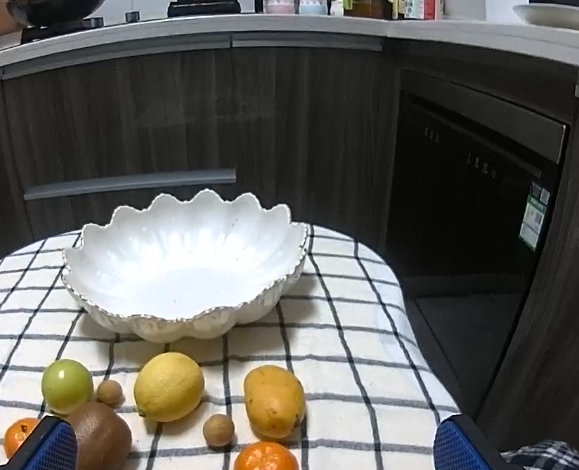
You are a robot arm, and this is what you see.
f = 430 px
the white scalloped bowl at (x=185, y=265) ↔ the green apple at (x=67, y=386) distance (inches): 10.4
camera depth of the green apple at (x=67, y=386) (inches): 12.4
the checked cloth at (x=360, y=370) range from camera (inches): 15.6
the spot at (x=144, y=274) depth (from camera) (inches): 21.1
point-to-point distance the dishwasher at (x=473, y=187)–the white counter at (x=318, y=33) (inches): 20.7
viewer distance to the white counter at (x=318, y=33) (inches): 37.5
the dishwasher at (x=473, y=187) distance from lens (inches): 27.5
